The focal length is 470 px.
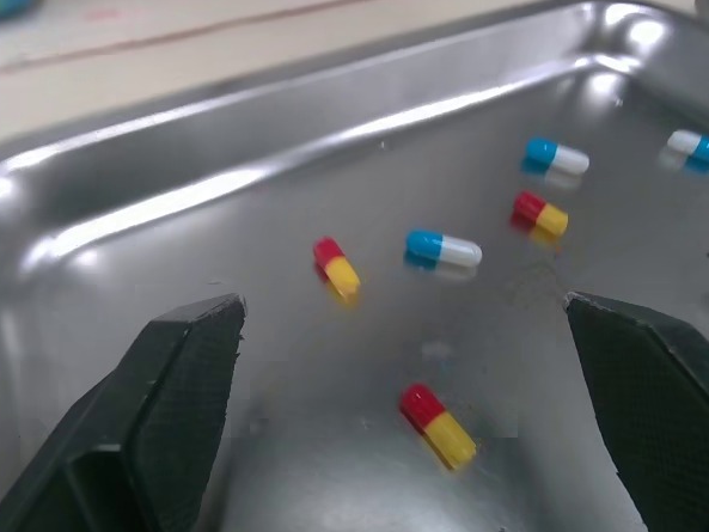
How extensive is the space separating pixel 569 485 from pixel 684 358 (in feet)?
0.167

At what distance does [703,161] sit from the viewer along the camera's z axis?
18.0 centimetres

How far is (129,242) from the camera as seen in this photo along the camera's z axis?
144mm

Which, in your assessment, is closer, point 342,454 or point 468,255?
point 342,454

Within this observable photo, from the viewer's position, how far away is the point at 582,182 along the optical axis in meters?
0.170

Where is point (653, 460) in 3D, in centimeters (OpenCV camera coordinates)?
(4.7, 3.0, 7.1)

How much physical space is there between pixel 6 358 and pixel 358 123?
0.132m

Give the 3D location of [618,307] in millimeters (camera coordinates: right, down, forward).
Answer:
(47, 8, 82)

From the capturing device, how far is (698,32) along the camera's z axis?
0.203 metres

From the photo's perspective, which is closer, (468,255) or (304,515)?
(304,515)

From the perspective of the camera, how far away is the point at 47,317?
0.410ft

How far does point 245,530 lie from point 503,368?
7.1 cm

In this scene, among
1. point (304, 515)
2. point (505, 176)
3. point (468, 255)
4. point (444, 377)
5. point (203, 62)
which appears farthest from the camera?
point (203, 62)

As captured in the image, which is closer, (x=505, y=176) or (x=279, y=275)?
(x=279, y=275)

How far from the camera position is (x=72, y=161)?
0.140 m

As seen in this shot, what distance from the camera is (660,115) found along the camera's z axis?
200mm

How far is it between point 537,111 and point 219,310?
167 mm

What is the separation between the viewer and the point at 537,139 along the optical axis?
0.176m

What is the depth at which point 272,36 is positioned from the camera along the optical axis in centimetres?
22.6

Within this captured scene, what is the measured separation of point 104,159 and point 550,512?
6.02 inches

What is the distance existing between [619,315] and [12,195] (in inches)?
6.00

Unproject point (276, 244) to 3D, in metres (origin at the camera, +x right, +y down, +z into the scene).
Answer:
(-0.024, -0.006, 0.146)

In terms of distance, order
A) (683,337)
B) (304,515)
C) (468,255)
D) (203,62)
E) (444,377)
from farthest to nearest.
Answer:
(203,62), (468,255), (444,377), (304,515), (683,337)
